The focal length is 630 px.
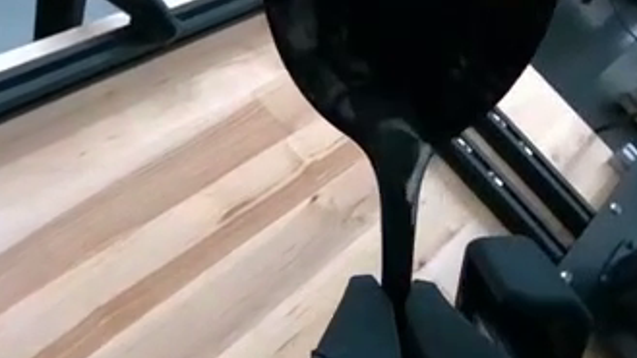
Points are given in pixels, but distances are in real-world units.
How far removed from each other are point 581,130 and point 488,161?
15.3 centimetres

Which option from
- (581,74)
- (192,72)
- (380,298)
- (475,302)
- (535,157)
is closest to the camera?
(380,298)

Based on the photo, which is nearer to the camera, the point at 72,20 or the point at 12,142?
the point at 12,142

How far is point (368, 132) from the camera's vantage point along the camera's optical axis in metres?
0.11

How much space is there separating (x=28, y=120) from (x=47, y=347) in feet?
0.46

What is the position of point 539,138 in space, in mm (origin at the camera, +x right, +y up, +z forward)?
(202, 37, 564)

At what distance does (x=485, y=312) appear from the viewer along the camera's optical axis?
0.619 feet

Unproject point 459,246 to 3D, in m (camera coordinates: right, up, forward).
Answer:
(0.108, -0.052, 0.469)

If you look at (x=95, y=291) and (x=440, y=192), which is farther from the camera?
(x=440, y=192)

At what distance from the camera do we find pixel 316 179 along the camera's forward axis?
45.0 centimetres

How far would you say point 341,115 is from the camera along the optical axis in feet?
0.38

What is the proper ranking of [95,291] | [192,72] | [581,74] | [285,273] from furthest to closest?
[581,74] → [192,72] → [285,273] → [95,291]

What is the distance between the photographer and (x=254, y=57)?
486 millimetres

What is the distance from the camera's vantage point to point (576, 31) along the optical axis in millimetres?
2047

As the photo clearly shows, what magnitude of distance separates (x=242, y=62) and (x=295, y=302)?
0.624ft

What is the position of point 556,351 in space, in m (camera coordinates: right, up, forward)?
(0.067, -0.048, 0.170)

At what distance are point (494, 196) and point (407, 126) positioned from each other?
40.6cm

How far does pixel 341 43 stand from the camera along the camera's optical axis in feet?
0.37

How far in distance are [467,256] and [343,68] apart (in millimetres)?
101

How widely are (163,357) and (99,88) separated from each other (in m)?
0.18

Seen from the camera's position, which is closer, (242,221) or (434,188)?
(242,221)

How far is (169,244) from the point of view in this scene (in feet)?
1.25

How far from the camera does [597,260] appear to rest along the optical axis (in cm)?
48.2
